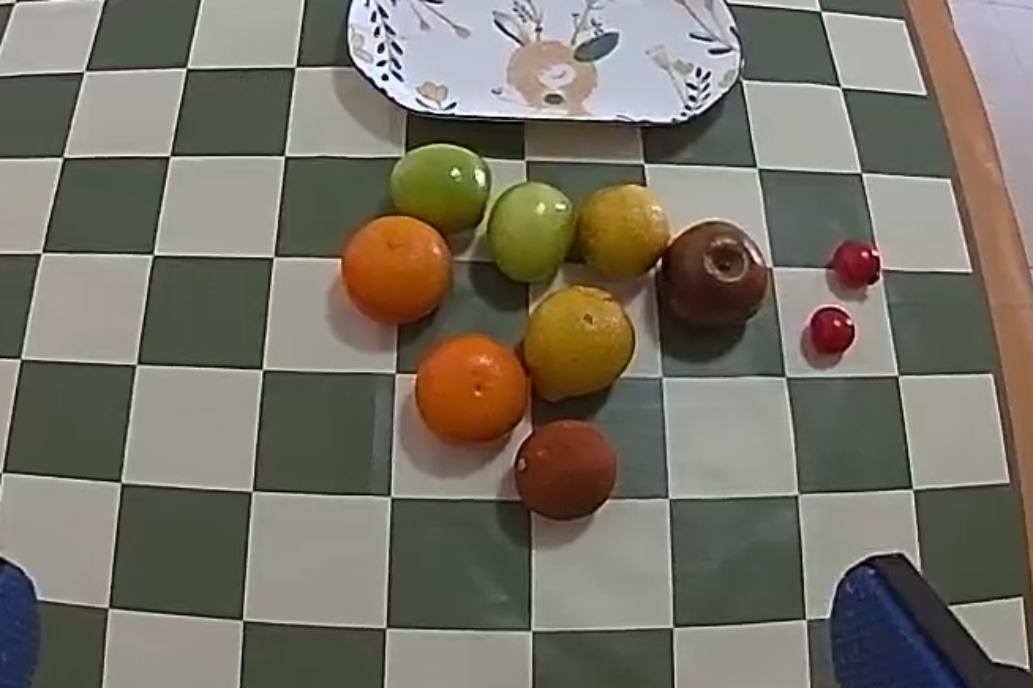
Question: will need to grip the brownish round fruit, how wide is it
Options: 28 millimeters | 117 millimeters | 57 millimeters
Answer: 57 millimeters

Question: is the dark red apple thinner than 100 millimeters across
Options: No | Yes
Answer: Yes

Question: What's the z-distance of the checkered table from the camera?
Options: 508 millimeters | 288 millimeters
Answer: 508 millimeters

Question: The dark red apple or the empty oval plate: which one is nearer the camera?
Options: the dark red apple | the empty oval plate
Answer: the dark red apple

